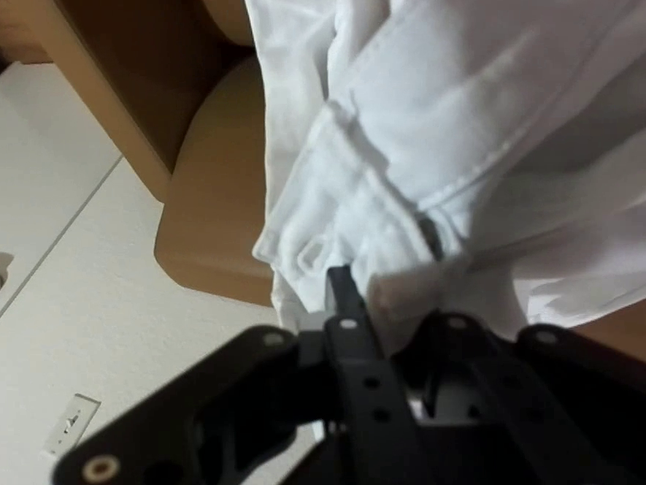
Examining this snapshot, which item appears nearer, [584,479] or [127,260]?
[584,479]

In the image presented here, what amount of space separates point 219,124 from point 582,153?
877 millimetres

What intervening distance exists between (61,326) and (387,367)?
45.58 inches

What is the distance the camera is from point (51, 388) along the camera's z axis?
1.008 metres

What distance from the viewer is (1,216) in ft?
4.597

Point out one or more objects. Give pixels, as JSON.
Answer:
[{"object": "shorts", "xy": [487, 125]}]

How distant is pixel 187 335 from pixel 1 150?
1086mm

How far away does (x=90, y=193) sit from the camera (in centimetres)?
135.6

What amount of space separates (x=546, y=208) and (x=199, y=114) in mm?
937

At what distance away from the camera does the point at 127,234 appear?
1.219 meters

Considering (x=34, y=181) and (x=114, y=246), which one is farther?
(x=34, y=181)

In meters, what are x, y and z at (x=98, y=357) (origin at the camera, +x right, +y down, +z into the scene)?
(-0.444, 0.228, 1.024)

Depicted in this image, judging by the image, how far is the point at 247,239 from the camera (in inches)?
34.64

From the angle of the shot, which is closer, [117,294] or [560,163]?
[560,163]

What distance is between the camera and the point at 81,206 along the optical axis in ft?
4.371

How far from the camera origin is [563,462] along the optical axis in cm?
7.9

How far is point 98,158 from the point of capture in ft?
4.729

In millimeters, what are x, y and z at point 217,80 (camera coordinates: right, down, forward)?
(-214, -325, 1068)
